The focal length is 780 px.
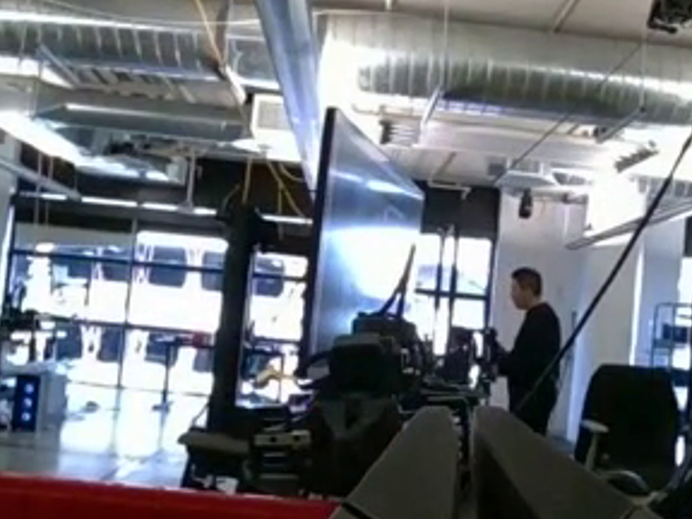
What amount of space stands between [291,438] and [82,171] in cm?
593.7

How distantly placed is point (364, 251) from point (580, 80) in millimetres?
3323

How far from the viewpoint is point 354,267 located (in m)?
1.385

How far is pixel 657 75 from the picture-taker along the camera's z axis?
4.317 m

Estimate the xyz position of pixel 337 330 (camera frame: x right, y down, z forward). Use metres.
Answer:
(-0.012, 0.123, 1.342)

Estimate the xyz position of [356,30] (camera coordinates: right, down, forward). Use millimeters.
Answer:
(67, -1256, 4336)

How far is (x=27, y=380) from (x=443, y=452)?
6158 mm

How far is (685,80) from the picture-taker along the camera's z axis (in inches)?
169.82

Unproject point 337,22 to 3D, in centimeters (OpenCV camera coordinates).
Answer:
(-3.9, -129.3, 433.5)

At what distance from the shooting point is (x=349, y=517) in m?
0.069

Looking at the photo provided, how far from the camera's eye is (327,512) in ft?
1.977

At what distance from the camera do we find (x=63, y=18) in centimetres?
430.9

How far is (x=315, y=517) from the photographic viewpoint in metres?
0.601

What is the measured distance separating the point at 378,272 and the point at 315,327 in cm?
34.5

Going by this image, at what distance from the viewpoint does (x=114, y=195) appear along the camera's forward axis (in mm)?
6122

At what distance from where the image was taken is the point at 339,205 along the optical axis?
125.8 cm
